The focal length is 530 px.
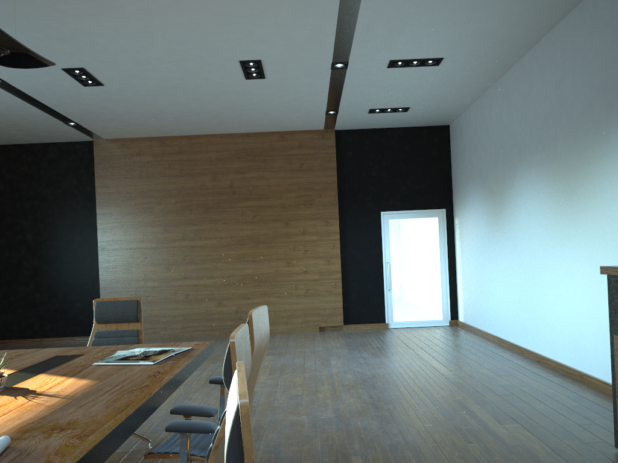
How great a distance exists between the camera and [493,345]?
7.64 m

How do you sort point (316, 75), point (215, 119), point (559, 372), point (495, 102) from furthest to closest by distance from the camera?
point (215, 119) > point (495, 102) > point (316, 75) > point (559, 372)

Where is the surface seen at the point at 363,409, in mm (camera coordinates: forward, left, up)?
(4768, -482, -1370)

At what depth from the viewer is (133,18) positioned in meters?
5.07

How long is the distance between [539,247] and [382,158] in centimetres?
420

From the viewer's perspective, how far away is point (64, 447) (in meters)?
1.73

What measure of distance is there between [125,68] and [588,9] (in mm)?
4970

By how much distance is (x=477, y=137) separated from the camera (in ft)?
27.4

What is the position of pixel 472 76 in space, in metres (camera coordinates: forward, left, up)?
(7.18, -2.20, 2.42)

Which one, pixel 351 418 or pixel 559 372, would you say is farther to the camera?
pixel 559 372

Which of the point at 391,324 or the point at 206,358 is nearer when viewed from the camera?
the point at 206,358

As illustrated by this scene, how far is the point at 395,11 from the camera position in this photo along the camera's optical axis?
5.15m

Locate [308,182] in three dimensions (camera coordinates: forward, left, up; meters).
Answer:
(9.79, 0.02, 1.35)

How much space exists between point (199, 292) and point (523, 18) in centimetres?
678

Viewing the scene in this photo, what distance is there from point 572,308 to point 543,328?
30.7 inches

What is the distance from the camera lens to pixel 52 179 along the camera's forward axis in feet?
32.4

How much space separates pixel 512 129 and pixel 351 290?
4.15 metres

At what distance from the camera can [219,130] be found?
954 centimetres

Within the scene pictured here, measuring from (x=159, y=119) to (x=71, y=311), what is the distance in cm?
400

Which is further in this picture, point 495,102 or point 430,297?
point 430,297

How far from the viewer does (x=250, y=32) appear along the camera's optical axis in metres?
5.48

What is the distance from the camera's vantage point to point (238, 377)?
3.85 ft

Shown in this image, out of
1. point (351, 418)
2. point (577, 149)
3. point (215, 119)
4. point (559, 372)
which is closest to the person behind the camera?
point (351, 418)
